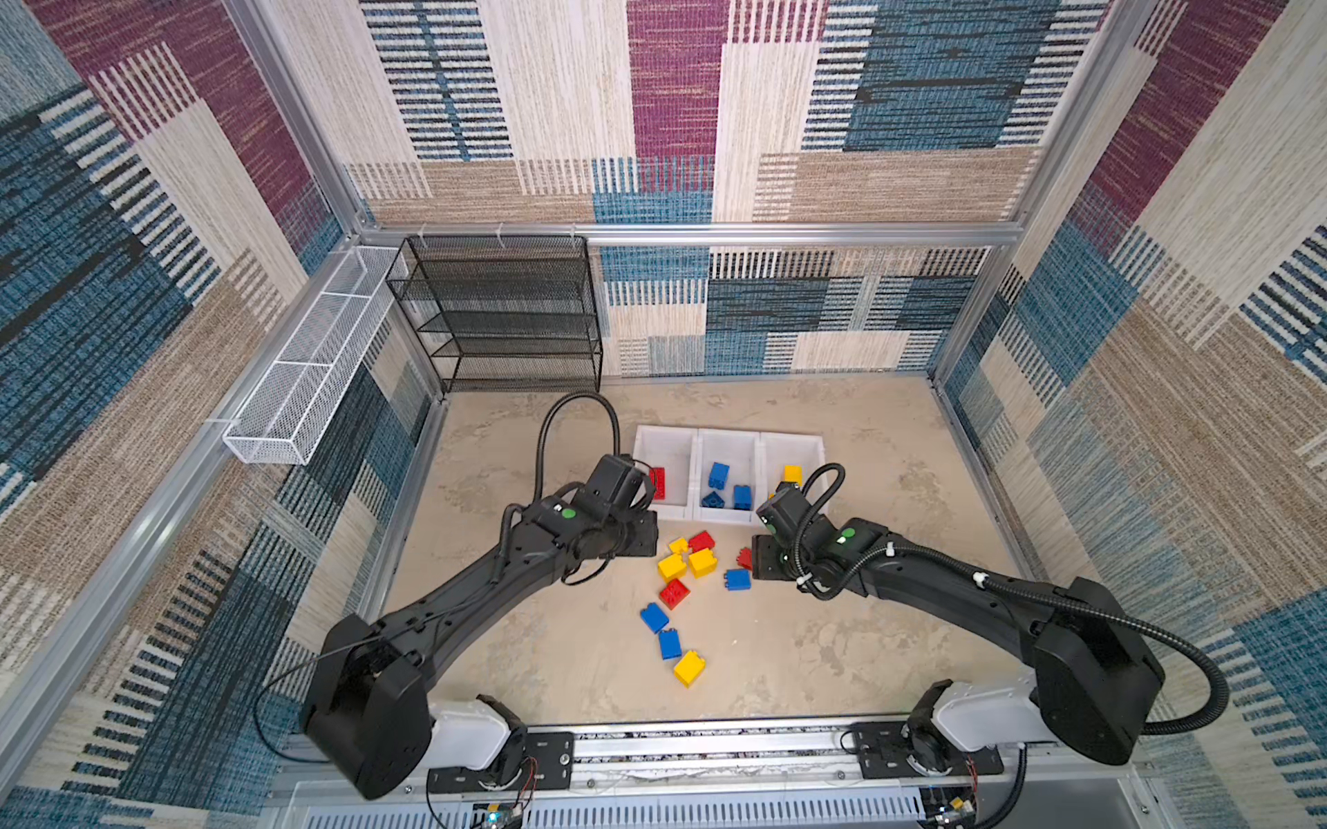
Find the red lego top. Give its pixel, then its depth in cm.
(703, 541), 95.2 cm
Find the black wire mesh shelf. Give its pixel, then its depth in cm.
(486, 313), 111.3 cm
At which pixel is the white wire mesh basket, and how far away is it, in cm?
(286, 420), 71.2 cm
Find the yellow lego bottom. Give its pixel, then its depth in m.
(690, 666), 0.810 m
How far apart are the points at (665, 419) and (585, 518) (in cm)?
57.9
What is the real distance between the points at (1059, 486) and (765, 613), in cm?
54.9
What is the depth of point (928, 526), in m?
0.991
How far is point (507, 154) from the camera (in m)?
0.856
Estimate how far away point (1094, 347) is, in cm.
81.2
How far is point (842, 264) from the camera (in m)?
1.047
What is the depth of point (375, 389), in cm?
102.0
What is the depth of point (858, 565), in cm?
58.5
